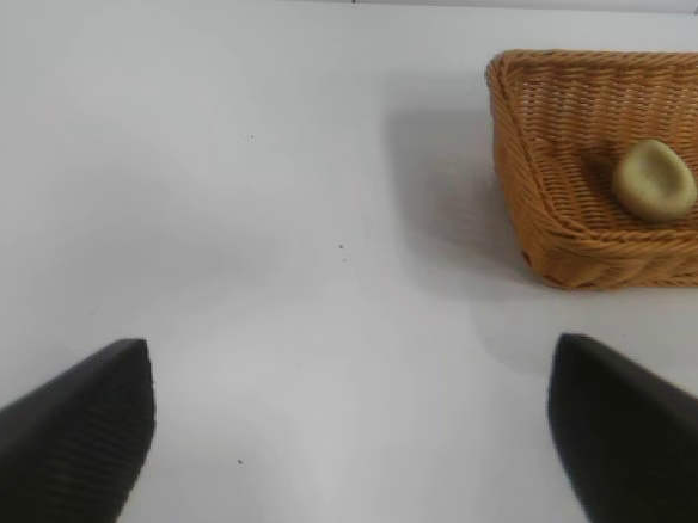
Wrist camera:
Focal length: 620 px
direct distance the surface at column 43, row 245–the surface at column 275, row 467 (centimeters) = 23.7
camera proximity the surface at column 393, row 195 vs the surface at column 165, row 16 = surface at column 393, row 195
the surface at column 275, row 467 or the surface at column 641, row 38 farther away = surface at column 641, row 38
